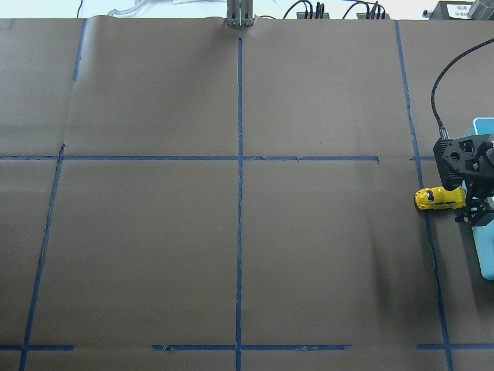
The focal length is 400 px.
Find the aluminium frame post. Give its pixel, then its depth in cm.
(239, 13), 99.3 cm
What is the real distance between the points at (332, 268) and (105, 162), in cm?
54.3
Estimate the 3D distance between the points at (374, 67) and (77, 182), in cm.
74.9
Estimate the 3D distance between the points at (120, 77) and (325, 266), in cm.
65.8
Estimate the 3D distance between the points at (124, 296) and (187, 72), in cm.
54.6
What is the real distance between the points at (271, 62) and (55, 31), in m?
0.557
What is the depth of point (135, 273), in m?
0.803
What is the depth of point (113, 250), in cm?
82.1
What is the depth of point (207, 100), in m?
0.948
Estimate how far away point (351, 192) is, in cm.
86.8
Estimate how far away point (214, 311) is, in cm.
78.2
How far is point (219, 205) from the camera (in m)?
0.858
